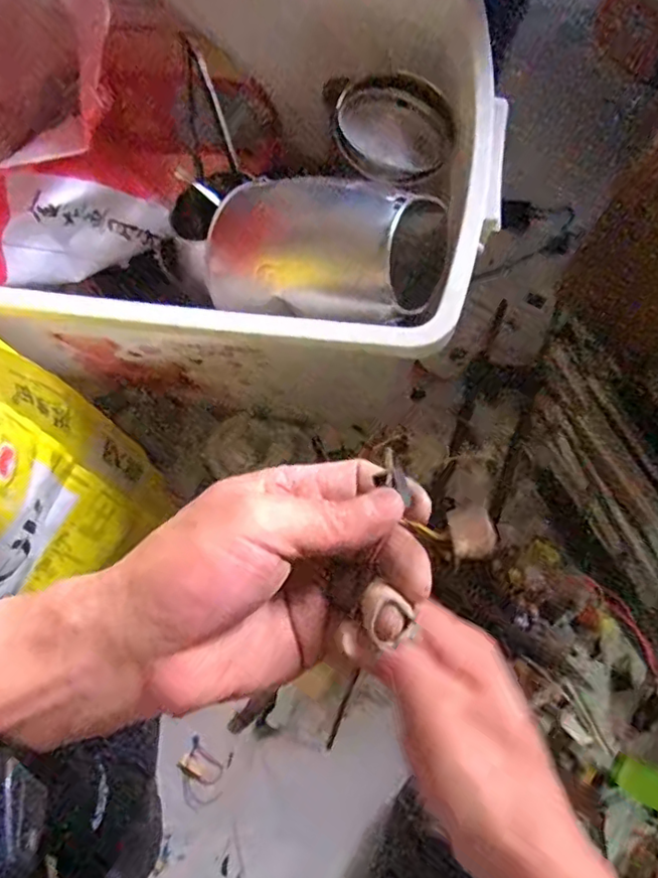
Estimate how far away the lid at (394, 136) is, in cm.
58.7
